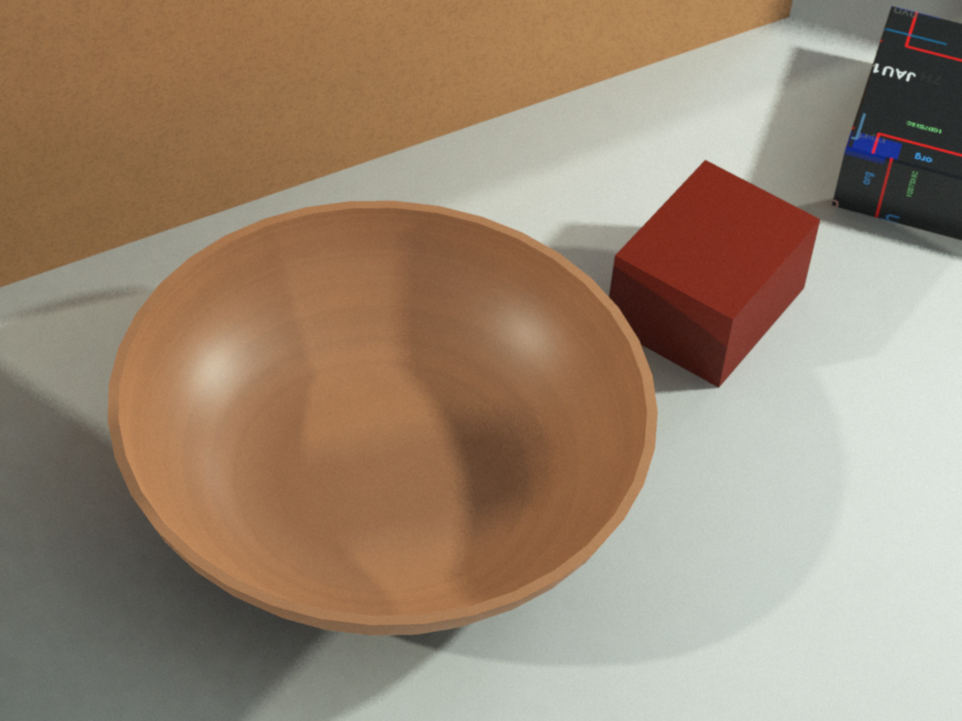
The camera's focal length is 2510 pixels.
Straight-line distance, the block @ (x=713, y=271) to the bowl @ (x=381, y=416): 0.108 meters.
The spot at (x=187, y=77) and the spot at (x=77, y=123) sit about 0.036 meters from each other.
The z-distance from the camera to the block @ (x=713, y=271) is 0.748 meters.
